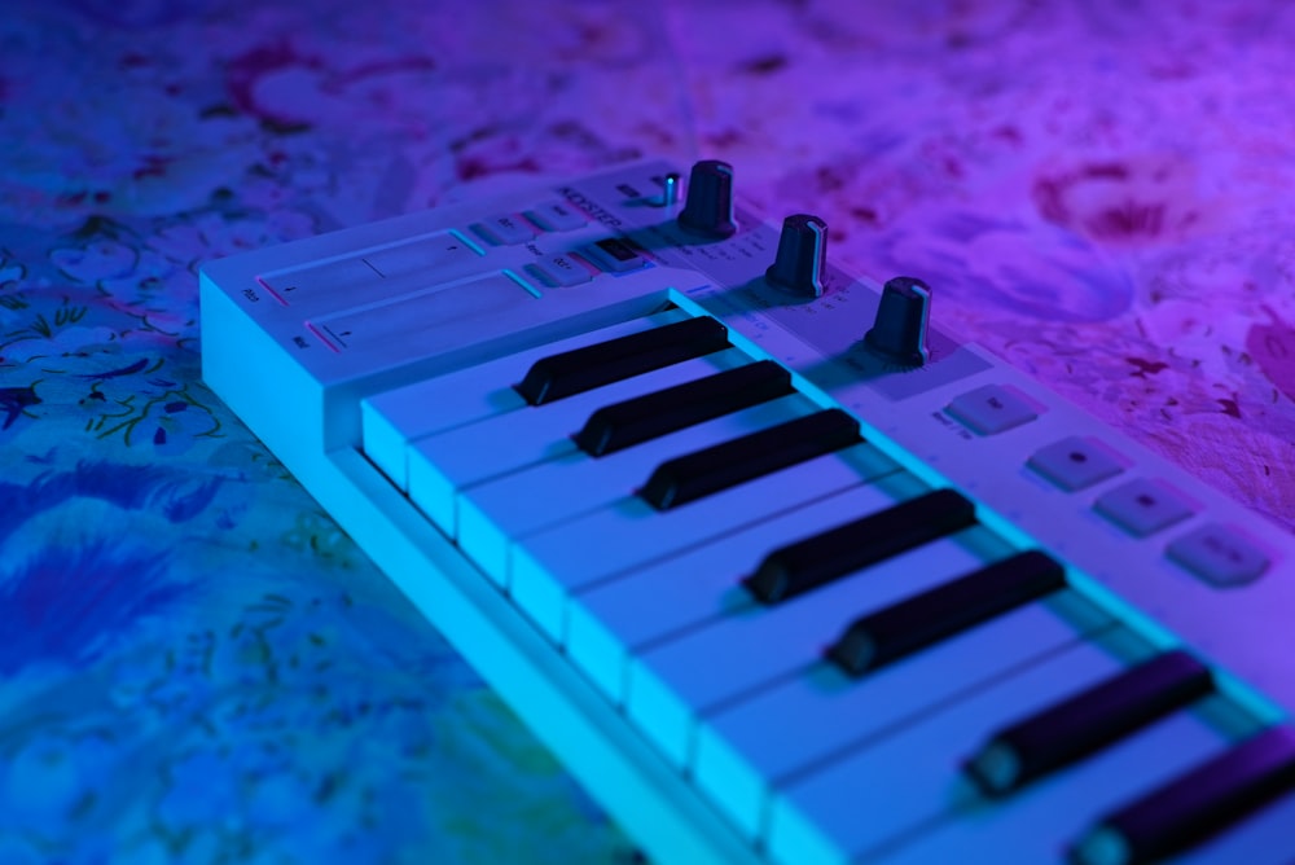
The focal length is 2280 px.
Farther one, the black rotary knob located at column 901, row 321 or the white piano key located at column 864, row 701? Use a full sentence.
Of the black rotary knob located at column 901, row 321 and the white piano key located at column 864, row 701, the more remote from the camera is the black rotary knob.
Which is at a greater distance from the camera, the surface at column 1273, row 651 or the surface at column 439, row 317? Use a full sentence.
Of the surface at column 1273, row 651 and the surface at column 439, row 317, the camera is farther from the surface at column 439, row 317.
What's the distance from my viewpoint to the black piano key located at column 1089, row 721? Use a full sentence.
The estimated depth of the black piano key located at column 1089, row 721 from the camera is 33.8 centimeters.
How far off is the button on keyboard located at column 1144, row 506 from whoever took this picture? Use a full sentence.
From where the picture was taken, the button on keyboard located at column 1144, row 506 is about 38.1 centimeters away.
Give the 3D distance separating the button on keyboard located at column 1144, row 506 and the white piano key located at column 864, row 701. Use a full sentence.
Between the button on keyboard located at column 1144, row 506 and the white piano key located at column 864, row 701, the distance is 6.9 centimeters.
